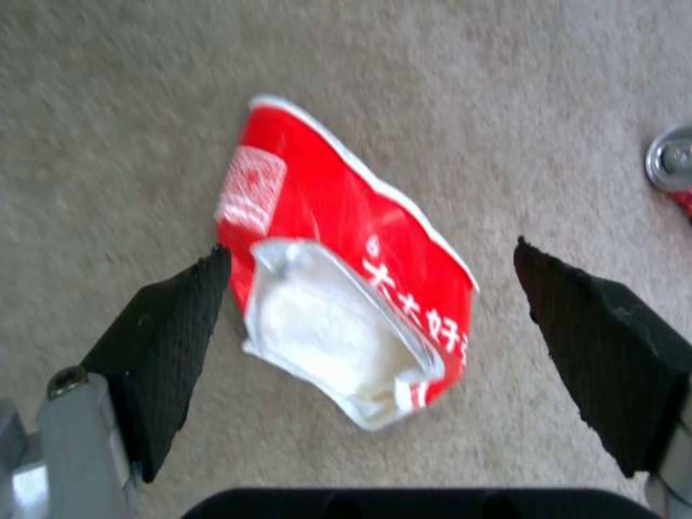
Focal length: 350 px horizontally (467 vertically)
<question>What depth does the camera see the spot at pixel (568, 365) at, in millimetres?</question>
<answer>97 millimetres</answer>
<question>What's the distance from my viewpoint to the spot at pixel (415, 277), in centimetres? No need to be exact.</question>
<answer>20 centimetres</answer>
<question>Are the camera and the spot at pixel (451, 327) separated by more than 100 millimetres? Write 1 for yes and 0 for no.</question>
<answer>1</answer>
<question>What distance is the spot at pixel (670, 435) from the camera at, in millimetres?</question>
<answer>71 millimetres</answer>
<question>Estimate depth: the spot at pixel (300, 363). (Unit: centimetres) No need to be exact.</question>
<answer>17 centimetres</answer>
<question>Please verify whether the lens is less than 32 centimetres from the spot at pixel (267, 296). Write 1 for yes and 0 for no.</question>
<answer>1</answer>
